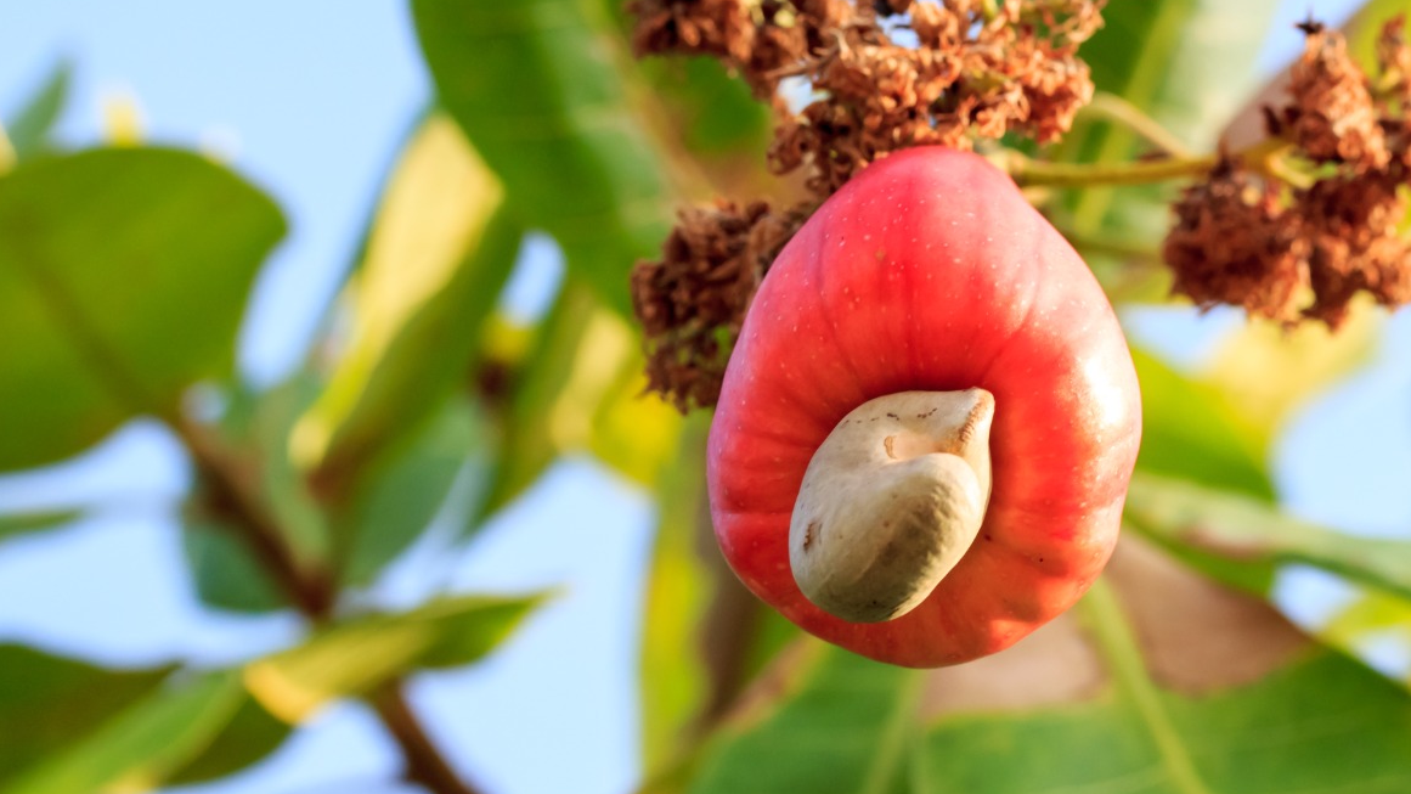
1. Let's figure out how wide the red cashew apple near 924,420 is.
Somewhere near 5.5 centimeters.
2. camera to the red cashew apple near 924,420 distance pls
Depth: 29.7 centimeters.
